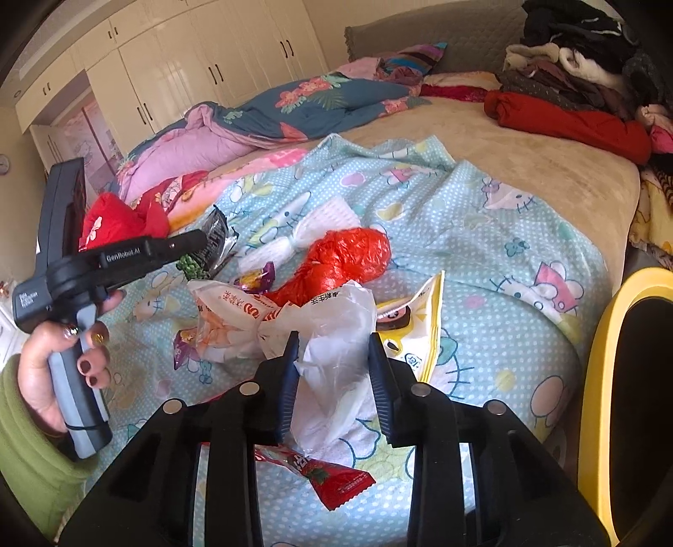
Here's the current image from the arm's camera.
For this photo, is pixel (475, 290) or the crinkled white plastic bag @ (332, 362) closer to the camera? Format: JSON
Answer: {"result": "crinkled white plastic bag @ (332, 362)"}
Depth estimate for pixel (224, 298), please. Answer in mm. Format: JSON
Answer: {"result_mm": 166}
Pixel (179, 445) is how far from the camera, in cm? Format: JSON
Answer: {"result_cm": 5.0}
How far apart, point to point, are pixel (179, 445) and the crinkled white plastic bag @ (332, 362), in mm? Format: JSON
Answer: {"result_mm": 72}
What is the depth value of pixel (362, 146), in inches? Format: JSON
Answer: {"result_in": 22.6}
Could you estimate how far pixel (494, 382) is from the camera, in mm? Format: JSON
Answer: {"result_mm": 135}
